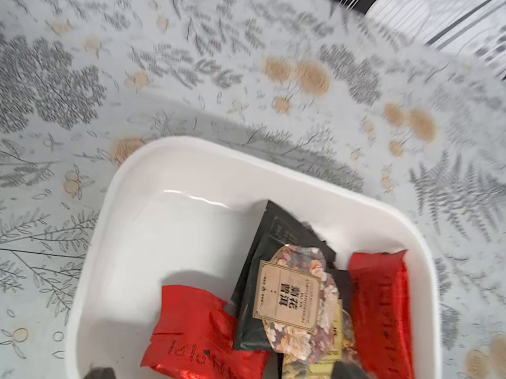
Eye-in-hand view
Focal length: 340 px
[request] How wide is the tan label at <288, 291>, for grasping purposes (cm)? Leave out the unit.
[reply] 4.8
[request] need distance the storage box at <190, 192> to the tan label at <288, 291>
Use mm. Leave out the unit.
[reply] 101
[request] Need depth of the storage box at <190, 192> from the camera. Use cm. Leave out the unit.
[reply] 27.1
